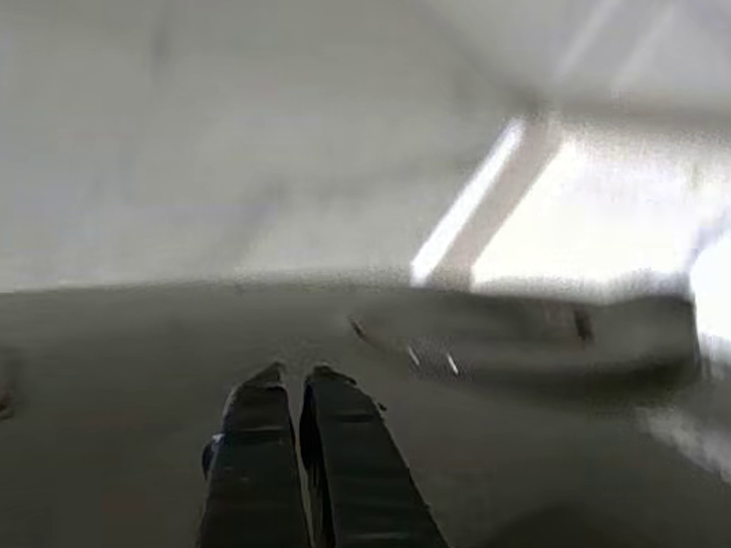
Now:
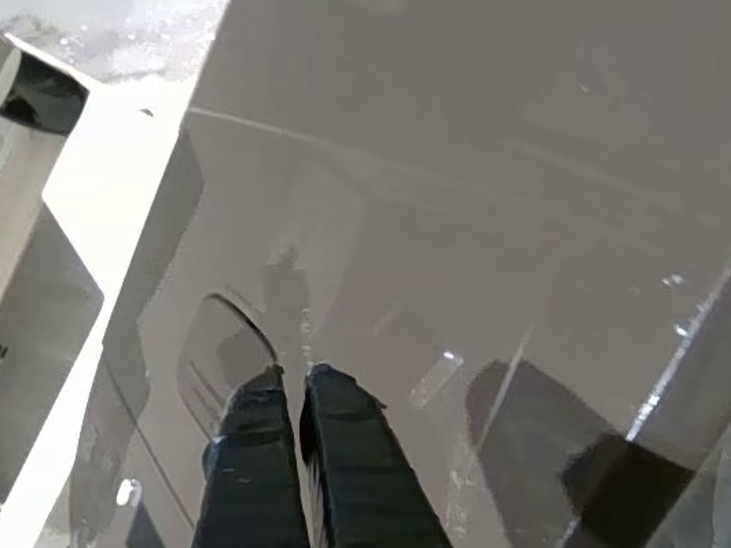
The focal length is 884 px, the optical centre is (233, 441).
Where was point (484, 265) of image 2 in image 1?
out of view
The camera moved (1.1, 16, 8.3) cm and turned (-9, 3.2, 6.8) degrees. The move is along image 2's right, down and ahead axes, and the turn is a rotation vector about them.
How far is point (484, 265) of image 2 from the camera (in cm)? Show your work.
Match in image 1: out of view, so can't triangulate
Depth by eye ≈ 17.3 cm
